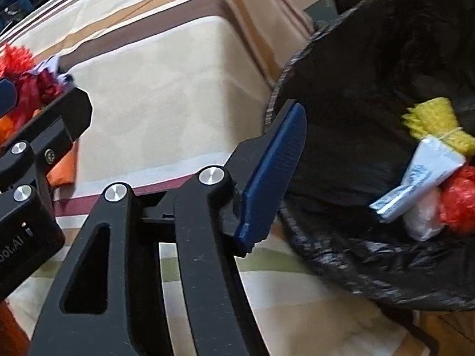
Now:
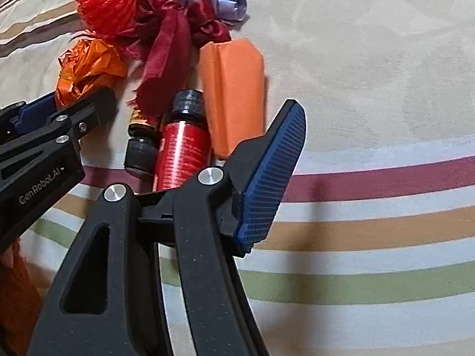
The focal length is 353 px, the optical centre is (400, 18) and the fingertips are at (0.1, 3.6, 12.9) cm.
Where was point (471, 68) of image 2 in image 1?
[186, 108]
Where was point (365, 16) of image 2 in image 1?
[135, 77]
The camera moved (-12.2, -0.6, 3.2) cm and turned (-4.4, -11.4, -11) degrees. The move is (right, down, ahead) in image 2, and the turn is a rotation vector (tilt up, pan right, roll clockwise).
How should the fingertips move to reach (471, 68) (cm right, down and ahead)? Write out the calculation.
Match in image 1: (186, 108)
Lens distortion: too large to triangulate
Depth by eye ≈ 15.9 cm
Right of the camera = (x − centre x) × depth / focal length = (471 − 400) × 15.9 / 353 = 3.2 cm
Down from the camera = (y − centre y) × depth / focal length = (68 − 18) × 15.9 / 353 = 2.3 cm
Offset = (right, down, depth) − fingertips = (3.2, 2.3, 15.9) − (0.1, 3.6, 12.9) = (3.1, -1.3, 3.0) cm
Is that point where the fingertips would close? no
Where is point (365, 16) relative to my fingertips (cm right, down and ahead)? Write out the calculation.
Match in image 1: (135, 77)
Lens distortion: too large to triangulate
Depth by eye ≈ 18.7 cm
Right of the camera = (x − centre x) × depth / focal length = (365 − 400) × 18.7 / 353 = -1.9 cm
Down from the camera = (y − centre y) × depth / focal length = (16 − 18) × 18.7 / 353 = -0.1 cm
Offset = (right, down, depth) − fingertips = (-1.9, -0.1, 18.7) − (0.1, 3.6, 12.9) = (-2.0, -3.7, 5.8) cm
Is that point where the fingertips would close? no
